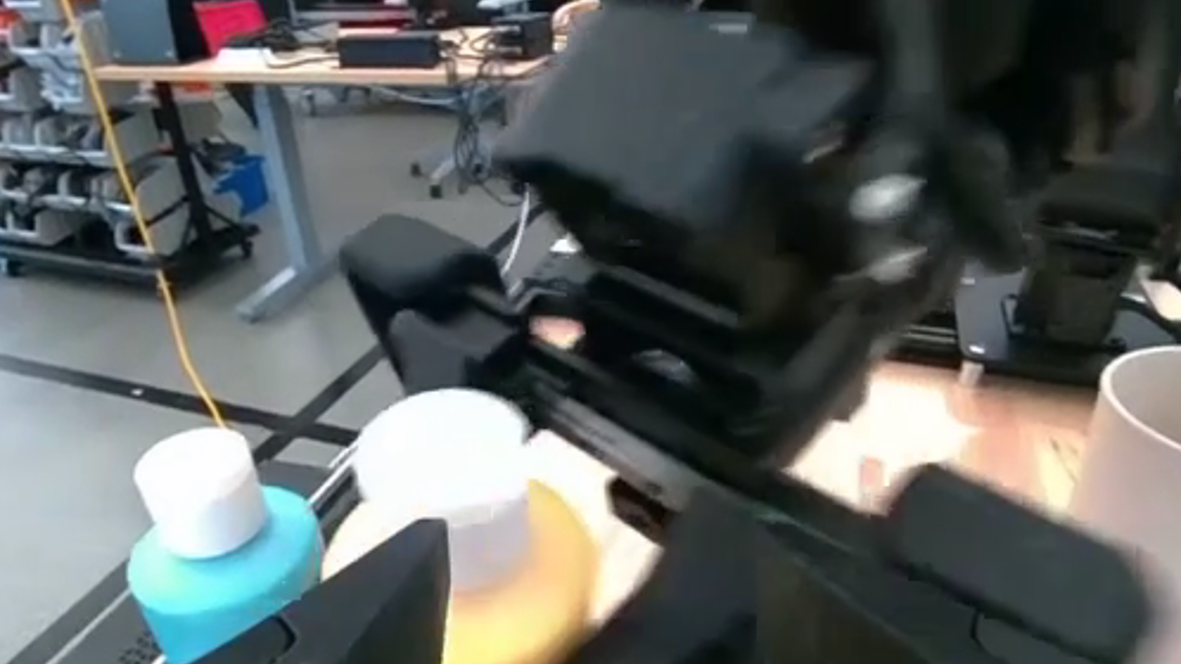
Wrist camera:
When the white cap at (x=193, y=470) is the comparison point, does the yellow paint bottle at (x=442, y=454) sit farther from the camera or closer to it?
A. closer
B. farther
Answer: A. closer
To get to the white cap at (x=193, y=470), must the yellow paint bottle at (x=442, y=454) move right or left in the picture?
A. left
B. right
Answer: A. left
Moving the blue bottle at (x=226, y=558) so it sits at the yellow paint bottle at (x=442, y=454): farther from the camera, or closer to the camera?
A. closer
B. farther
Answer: A. closer
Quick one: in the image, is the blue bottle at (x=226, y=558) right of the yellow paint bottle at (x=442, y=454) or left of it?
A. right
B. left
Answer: B. left
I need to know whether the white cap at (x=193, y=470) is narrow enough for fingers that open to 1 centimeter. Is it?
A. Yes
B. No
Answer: B. No
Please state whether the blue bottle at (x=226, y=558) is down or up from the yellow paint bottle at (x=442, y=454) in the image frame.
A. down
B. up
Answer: A. down
